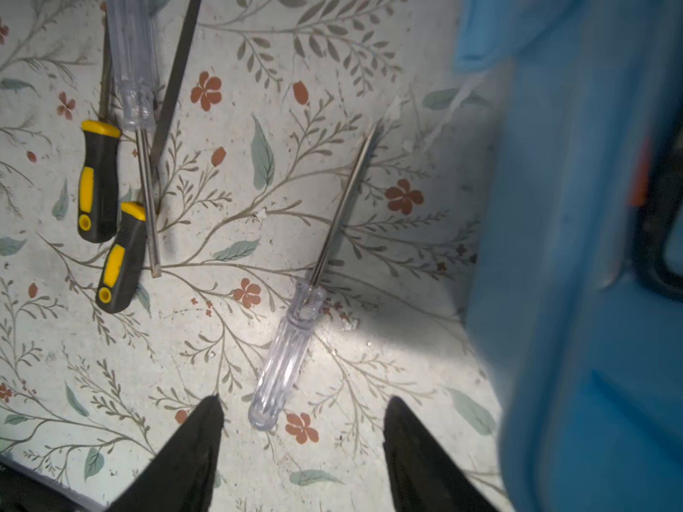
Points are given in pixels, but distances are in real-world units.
Prompt: What's the as-the-crow-flies distance from pixel <392, 257> to pixel <407, 42>? Roughly is fine.
Response: 8 cm

Prompt: From the camera's viewpoint, is pixel <204, 255> closer in than pixel <503, 77>?
Response: No

Prompt: How far would I have to move to get from pixel <204, 255> to pixel <483, 237> in a straight line? Roughly is fine.
Response: 13 cm

